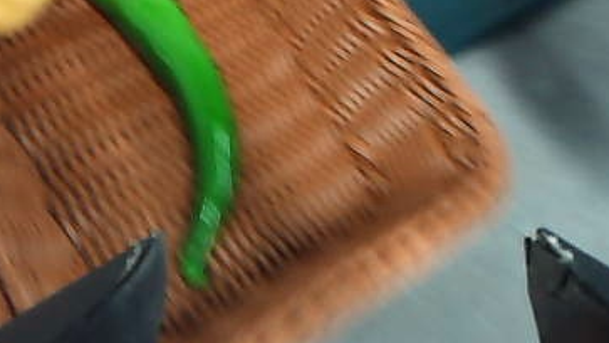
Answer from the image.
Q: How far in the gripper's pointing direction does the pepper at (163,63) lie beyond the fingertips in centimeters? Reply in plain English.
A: I'd say 20.0 centimeters.
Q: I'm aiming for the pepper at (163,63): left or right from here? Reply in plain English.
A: Pretty sure it's left.
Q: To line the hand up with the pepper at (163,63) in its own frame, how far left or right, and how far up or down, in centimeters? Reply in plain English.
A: The gripper should go 8.1 centimeters to the left and 2.7 centimeters down.
